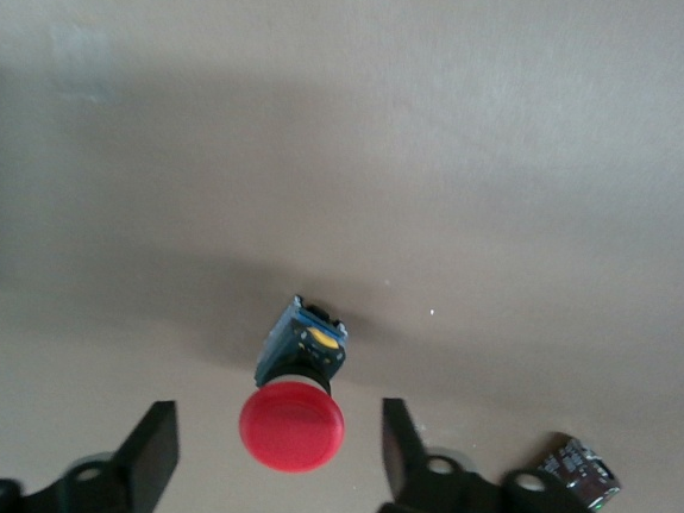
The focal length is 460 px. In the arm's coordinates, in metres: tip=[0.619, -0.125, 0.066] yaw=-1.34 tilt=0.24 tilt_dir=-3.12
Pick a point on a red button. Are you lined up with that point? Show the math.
Red button: pixel (292, 427)
Where the gripper would land: (281, 414)
Error right in the picture ≈ 0.004 m
Error up in the picture ≈ -0.005 m
Picture right, in the arm's axes = (cos(yaw), sin(yaw)) = (cos(-1.34), sin(-1.34)) = (0.229, -0.973)
Picture up, in the arm's axes = (-sin(yaw), cos(yaw)) = (0.973, 0.229)
Move = error right × picture right + error up × picture up = 0.004 × (0.229, -0.973) + (-0.005) × (0.973, 0.229) = (-0.004, -0.005) m
Target = tip + move = (0.619, -0.125) + (-0.004, -0.005) = (0.615, -0.130) m
Distance to move = √((-0.004)² + (-0.005)²) = 0.006 m
Lined up (within 0.02 m)? 0.006 < 0.02, so yes
